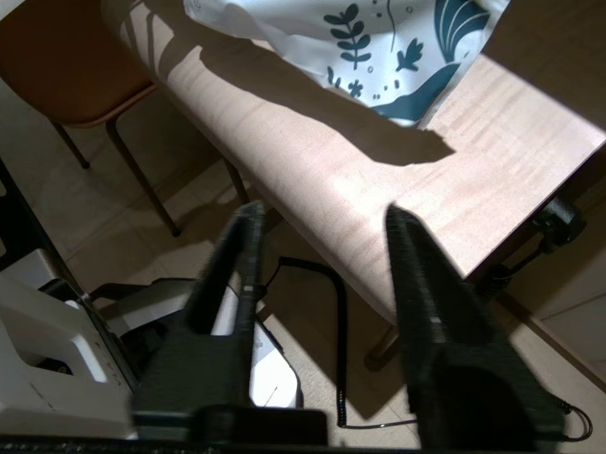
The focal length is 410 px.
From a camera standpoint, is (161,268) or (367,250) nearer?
(367,250)

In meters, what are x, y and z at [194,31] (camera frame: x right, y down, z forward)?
(-0.107, -0.191, 0.389)

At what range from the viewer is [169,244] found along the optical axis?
1.15 metres

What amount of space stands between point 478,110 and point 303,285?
2.617 feet

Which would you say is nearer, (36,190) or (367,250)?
(367,250)

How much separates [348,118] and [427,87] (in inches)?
3.84

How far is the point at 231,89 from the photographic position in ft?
1.18

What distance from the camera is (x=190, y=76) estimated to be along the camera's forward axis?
0.38m

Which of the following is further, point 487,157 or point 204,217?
point 204,217

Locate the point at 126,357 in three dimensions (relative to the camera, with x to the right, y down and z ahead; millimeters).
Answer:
(-228, 167, 511)

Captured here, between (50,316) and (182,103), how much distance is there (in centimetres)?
24.5

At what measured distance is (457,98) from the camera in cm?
33.7

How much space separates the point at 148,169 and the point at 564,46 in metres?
1.15

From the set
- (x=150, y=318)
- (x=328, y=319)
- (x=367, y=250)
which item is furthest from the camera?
(x=328, y=319)

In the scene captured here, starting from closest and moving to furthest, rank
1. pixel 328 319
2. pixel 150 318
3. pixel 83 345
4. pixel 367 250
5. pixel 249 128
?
pixel 367 250
pixel 249 128
pixel 83 345
pixel 150 318
pixel 328 319

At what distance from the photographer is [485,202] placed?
29.8 cm

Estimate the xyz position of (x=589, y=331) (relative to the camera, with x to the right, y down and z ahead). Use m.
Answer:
(0.552, 0.202, 0.793)

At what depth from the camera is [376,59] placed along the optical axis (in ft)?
0.85

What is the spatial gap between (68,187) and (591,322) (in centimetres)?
141.7

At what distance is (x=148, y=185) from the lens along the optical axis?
97.2 cm

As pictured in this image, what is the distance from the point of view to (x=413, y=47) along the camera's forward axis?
0.24m

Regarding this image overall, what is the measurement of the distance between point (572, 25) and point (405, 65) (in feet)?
0.73

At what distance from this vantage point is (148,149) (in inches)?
50.63
